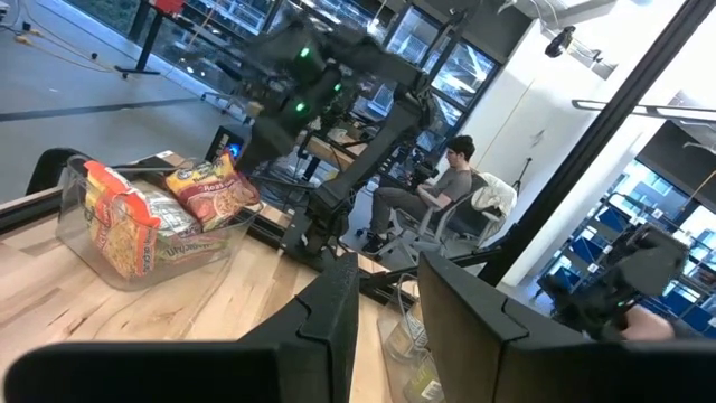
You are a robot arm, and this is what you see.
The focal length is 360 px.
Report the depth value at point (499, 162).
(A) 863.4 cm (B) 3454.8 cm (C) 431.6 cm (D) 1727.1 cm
(C)

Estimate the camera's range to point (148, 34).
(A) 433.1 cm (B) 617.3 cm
(A)

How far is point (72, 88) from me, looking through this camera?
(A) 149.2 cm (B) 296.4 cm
(B)

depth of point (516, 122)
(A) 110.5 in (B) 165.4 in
(B)

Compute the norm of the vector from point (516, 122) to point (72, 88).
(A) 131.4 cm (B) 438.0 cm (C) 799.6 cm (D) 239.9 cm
(B)

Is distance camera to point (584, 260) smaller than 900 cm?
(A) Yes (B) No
(A)

